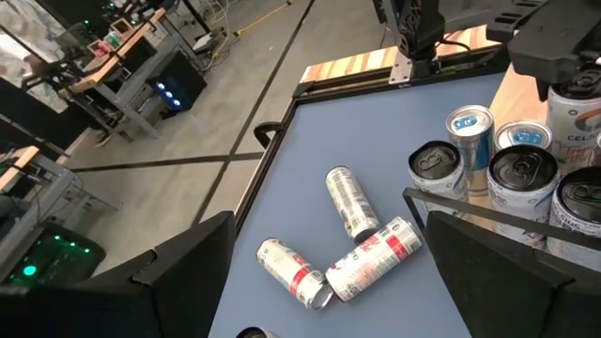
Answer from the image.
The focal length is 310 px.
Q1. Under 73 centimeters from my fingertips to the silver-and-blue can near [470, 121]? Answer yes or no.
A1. Yes.

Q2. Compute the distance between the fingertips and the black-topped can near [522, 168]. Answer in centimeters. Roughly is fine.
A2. 25 centimeters.

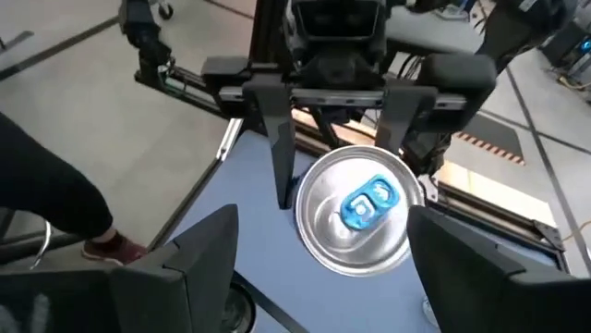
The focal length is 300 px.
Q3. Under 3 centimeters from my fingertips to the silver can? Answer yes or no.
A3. Yes.

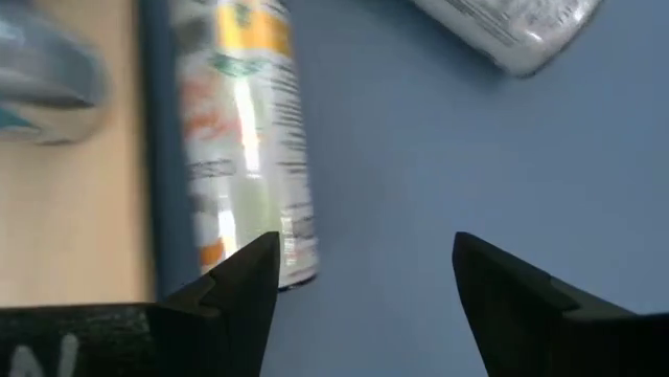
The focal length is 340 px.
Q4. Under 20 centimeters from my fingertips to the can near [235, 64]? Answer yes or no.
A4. Yes.

